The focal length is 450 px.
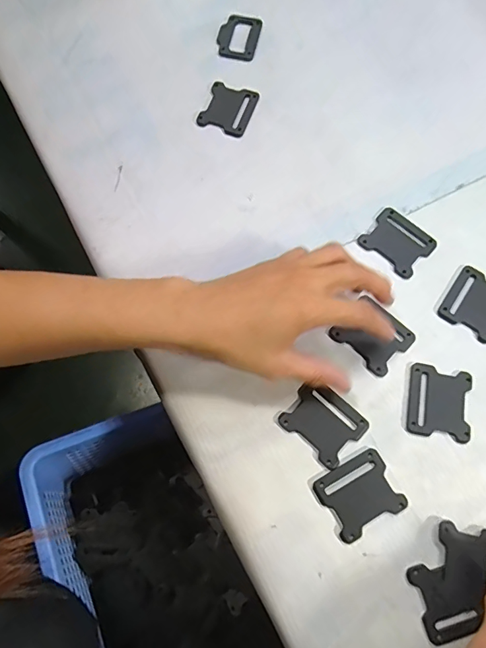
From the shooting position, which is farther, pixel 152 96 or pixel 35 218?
pixel 35 218

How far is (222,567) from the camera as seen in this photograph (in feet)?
1.272

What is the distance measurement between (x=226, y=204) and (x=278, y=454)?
20.2cm

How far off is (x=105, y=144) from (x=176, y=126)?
0.064 m

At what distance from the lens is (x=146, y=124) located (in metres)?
0.395

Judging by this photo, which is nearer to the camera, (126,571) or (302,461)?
(302,461)

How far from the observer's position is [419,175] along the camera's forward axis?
382 millimetres

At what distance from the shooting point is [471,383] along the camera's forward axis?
1.064 feet

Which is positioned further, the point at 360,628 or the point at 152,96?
the point at 152,96

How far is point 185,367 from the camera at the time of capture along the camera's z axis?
0.326 meters

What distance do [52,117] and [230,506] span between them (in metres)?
0.360

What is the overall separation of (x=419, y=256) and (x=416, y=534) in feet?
0.677

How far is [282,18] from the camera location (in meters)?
0.446

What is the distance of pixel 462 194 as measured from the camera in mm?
379

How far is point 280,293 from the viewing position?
270 mm

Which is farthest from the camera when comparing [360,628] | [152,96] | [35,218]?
[35,218]

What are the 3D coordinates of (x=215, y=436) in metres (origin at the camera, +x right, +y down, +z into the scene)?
(-0.019, 0.079, 0.314)

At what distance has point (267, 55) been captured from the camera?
429 millimetres

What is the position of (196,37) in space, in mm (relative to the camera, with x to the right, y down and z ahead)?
(-46, -281, 436)

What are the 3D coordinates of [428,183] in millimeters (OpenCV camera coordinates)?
(158, -120, 381)

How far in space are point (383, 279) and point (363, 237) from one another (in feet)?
0.224

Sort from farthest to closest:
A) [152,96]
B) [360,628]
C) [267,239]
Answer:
[152,96] → [267,239] → [360,628]

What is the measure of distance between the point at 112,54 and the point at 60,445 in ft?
1.206
